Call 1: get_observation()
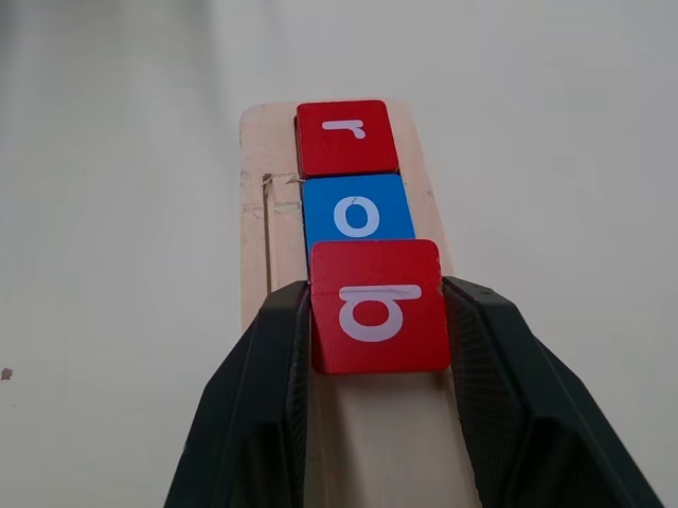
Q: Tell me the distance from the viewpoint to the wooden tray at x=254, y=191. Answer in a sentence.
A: It's 133 millimeters away.
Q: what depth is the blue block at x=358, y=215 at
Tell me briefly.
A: Maybe 125 millimeters.
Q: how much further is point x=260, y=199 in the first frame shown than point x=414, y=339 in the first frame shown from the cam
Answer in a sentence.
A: Point x=260, y=199 in the first frame shown sits 37 millimeters further back.
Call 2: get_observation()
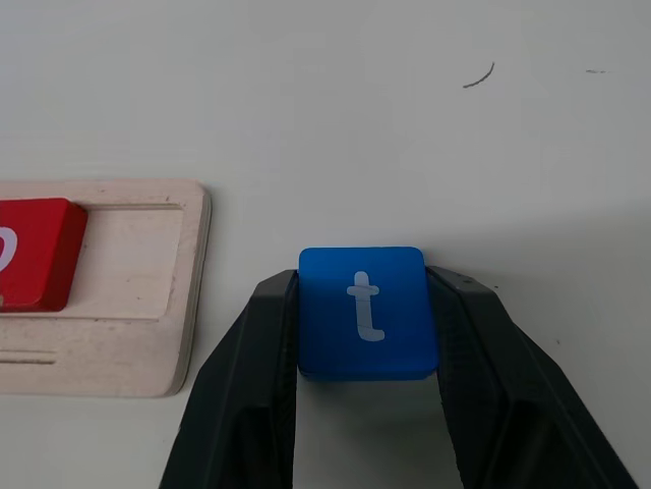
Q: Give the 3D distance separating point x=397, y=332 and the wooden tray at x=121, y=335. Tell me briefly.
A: About 77 millimeters apart.
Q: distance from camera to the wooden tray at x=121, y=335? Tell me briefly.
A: Maybe 113 millimeters.
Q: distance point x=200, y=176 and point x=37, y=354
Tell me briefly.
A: Approximately 70 millimeters.
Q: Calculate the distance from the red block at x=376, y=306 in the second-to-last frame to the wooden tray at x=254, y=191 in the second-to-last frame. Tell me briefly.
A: ~60 millimeters
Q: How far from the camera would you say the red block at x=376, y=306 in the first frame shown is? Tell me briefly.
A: Roughly 97 millimeters from the viewpoint.
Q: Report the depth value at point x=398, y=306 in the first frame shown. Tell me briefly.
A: About 97 millimeters.
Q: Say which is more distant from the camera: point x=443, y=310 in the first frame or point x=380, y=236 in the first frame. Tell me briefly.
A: Looks like point x=380, y=236 in the first frame.
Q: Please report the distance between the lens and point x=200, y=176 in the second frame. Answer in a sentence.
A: Its depth is about 134 millimeters.
